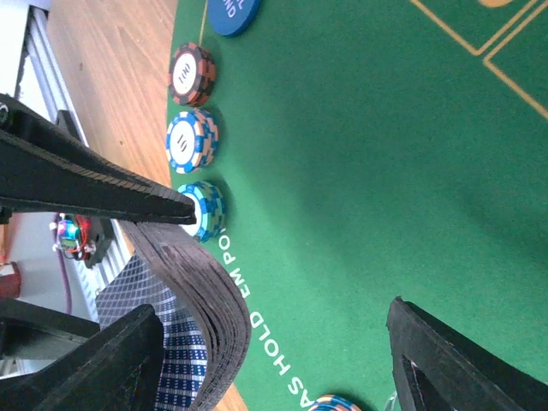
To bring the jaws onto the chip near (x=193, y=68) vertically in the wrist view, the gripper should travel 2 inches up.
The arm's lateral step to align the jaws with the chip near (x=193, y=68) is 2 inches left.
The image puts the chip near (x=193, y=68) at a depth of 8 inches.
